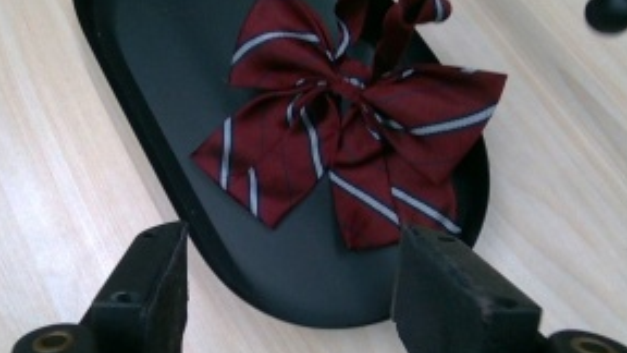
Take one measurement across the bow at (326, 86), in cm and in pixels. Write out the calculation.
Actual size ≈ 12.7 cm
Endpoints: (235, 59), (479, 132)
Size in pixels = √((479 − 235)² + (132 − 59)²) = 255 px
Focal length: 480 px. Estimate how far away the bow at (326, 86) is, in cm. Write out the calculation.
Distance from the camera = focal length × actual size ÷ size in pixels = 480 × 12.7 ÷ 255 = 23.9 cm
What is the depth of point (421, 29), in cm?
28.1
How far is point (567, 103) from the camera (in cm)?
26.3
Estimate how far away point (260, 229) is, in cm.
26.2
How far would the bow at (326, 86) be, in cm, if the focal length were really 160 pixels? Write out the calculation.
Distance from the camera = focal length × actual size ÷ size in pixels = 160 × 12.7 ÷ 255 = 8.0 cm
